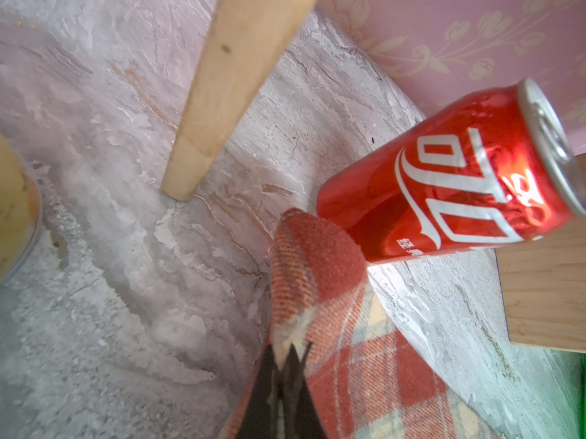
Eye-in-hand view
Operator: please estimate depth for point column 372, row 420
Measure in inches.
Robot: Roughly 6.3 inches.
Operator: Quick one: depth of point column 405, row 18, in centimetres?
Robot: Its depth is about 26.2 centimetres.
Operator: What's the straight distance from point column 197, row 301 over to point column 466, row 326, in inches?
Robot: 10.3 inches
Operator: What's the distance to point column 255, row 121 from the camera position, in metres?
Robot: 0.170 metres, roughly.
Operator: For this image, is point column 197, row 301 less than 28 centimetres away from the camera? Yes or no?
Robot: Yes
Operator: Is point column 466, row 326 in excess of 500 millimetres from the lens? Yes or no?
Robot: No
